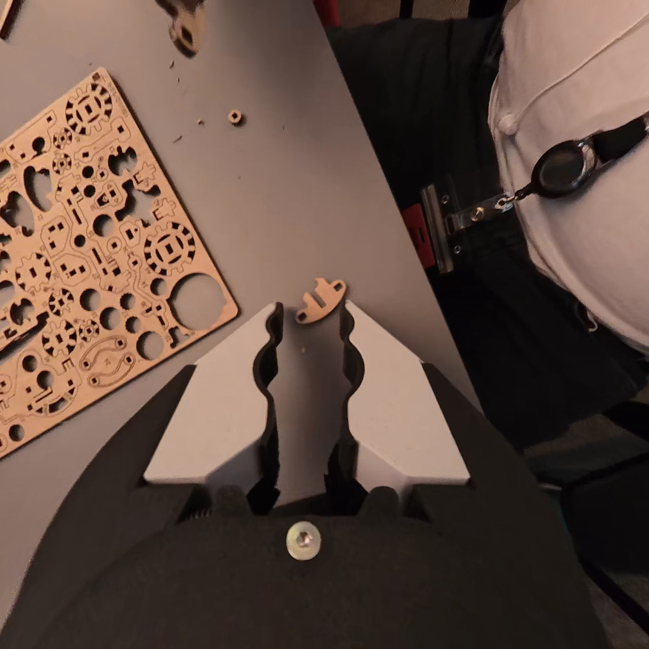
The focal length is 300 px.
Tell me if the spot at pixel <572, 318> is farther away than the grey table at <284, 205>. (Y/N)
Y

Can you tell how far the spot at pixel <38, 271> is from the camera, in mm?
about 168 mm

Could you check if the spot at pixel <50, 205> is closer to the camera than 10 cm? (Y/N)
N

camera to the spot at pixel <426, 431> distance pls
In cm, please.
about 7.3 cm

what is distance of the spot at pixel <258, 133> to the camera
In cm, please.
about 16.6 cm

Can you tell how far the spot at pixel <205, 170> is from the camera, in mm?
about 167 mm

